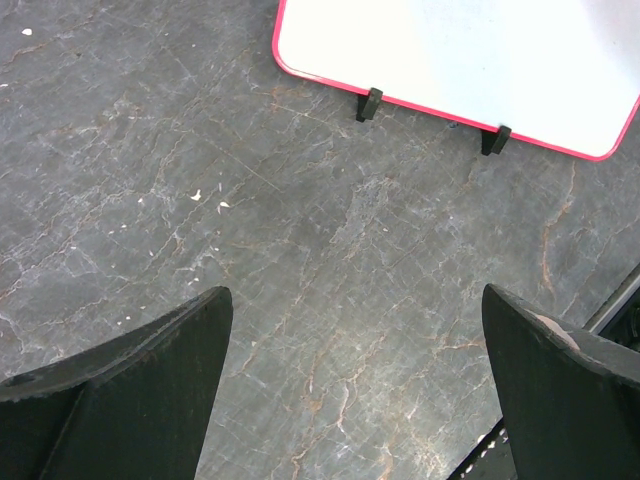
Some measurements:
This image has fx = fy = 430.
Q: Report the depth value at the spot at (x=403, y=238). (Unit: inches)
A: about 17 inches
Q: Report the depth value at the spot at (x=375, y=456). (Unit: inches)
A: about 15 inches
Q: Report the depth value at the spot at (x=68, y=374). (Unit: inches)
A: about 3 inches
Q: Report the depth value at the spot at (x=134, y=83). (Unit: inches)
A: about 16 inches
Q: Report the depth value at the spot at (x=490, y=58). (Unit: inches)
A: about 17 inches
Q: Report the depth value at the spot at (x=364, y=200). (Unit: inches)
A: about 17 inches
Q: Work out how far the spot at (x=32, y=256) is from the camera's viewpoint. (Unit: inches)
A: about 14 inches
